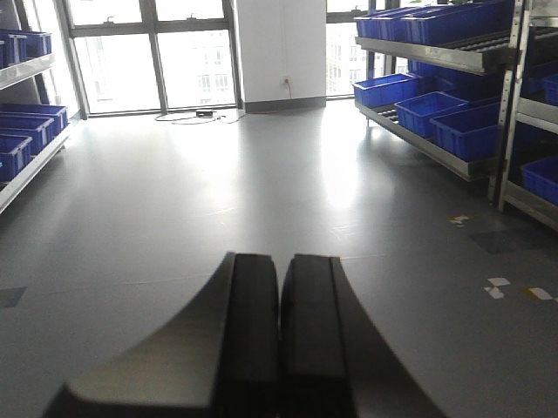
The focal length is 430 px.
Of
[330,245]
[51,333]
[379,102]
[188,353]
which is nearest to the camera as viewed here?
[188,353]

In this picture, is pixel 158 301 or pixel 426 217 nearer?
pixel 158 301

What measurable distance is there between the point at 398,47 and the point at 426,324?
6.714ft

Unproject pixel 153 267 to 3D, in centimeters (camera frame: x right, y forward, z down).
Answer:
(-49.4, 182.6, 33.2)

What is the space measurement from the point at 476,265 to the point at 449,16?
1530 millimetres

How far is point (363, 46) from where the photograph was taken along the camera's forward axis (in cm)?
353.5

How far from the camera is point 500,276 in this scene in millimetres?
1661

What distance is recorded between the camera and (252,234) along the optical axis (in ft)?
6.732

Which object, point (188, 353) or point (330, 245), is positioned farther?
point (330, 245)

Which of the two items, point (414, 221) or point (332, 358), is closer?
point (332, 358)

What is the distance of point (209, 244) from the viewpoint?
6.525 feet

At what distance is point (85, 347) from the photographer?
140.8 centimetres

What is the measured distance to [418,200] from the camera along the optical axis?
91.87 inches

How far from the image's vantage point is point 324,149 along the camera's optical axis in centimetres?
324.3

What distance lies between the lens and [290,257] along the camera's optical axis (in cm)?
185.0

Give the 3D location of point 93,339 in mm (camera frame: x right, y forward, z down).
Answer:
(-591, 1446, 501)

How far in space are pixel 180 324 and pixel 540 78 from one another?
8.033ft

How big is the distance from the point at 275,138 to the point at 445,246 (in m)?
1.974

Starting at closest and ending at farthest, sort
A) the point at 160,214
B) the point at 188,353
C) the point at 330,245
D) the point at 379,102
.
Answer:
the point at 188,353, the point at 330,245, the point at 160,214, the point at 379,102

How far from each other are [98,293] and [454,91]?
2.726 metres

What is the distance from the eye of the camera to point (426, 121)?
261.4 cm

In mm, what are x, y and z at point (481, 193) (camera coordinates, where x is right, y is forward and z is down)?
(1160, 2378, 23)

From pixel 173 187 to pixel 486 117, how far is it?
1.941 meters
